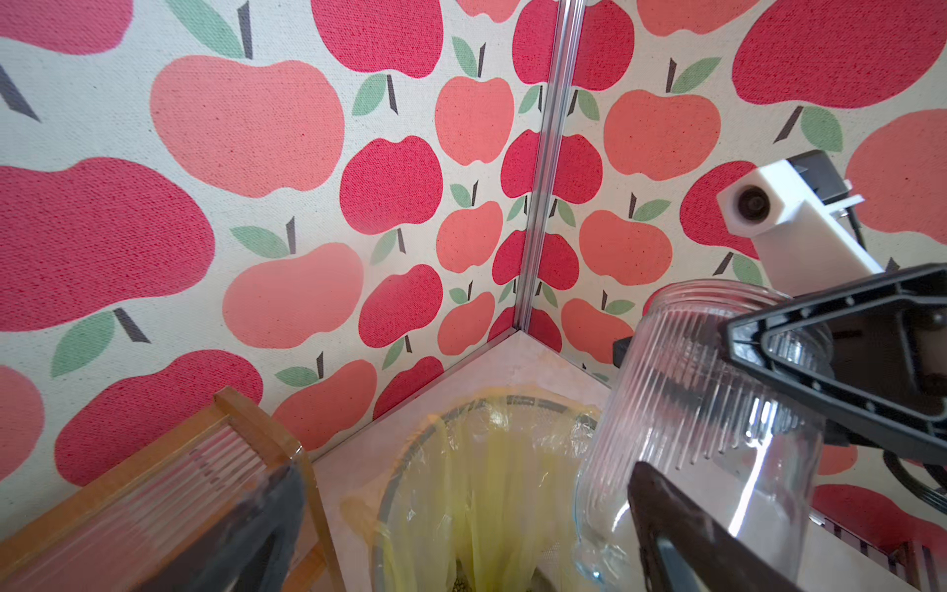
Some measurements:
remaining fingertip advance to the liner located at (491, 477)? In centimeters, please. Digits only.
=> 14.6
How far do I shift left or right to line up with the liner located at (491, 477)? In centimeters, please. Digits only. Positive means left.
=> -2.4
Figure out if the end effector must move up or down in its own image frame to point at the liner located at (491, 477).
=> down
